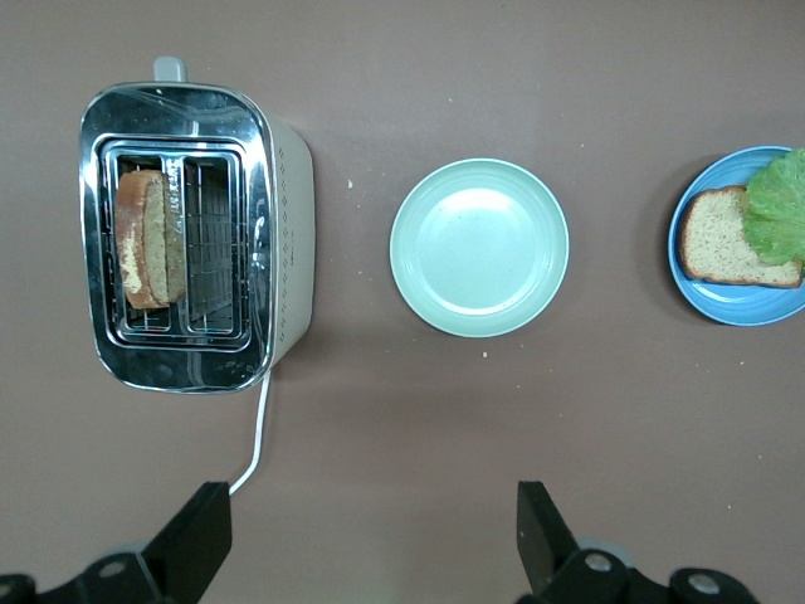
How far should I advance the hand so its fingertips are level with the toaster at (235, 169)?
About 8.9 inches
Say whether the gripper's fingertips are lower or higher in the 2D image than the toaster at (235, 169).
Lower
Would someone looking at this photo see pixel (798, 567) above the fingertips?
No
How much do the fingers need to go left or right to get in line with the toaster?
Left by 4.8 inches
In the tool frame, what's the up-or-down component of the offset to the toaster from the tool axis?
Up by 5.9 inches
